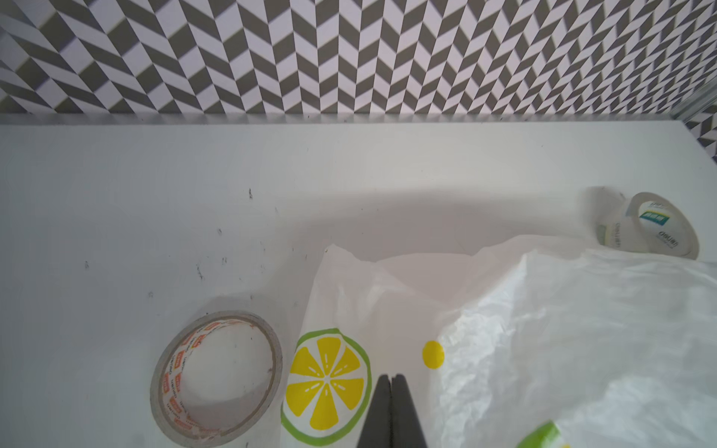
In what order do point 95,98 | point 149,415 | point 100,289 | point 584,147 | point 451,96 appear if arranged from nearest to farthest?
1. point 149,415
2. point 100,289
3. point 95,98
4. point 451,96
5. point 584,147

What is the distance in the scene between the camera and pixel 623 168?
46.0 cm

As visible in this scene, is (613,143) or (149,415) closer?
(149,415)

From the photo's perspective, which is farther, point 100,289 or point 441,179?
point 441,179

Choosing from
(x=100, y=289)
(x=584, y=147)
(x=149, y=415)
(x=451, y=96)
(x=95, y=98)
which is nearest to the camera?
(x=149, y=415)

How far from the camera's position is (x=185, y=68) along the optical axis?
0.285 meters

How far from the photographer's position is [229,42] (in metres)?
0.274

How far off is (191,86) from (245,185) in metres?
0.132

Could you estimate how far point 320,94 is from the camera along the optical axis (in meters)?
0.347

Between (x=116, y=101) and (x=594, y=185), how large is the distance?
26.78 inches

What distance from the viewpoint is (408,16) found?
294mm

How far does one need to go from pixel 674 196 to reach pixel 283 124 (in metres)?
0.688

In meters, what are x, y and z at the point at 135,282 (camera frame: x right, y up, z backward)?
(-0.231, -0.035, -0.233)

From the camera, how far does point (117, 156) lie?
10.99 inches

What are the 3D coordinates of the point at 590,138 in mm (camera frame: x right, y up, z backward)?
(387, 184, -472)

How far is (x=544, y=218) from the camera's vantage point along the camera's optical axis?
1.212 ft

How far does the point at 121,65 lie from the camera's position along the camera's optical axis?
10.60 inches

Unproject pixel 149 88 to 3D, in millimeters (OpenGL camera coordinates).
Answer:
(-273, 167, -292)

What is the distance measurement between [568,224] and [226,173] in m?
0.470

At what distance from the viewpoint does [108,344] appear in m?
0.211

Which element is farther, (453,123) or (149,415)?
(453,123)

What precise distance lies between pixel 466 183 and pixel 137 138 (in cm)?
41.4

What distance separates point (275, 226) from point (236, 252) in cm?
4.7
